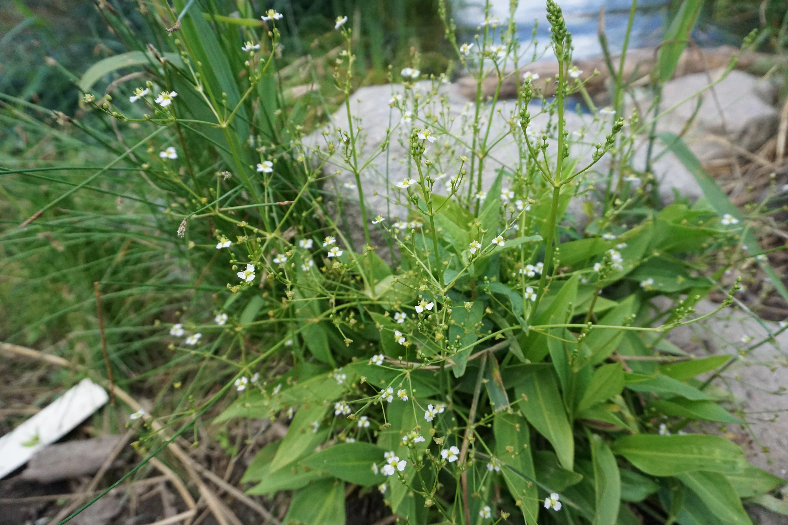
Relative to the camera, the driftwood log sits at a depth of 1.121 metres.
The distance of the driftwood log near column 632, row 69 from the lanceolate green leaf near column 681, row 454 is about 0.901 metres.
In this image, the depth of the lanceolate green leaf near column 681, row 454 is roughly 0.491 metres.
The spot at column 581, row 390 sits 0.511 metres from the camera.
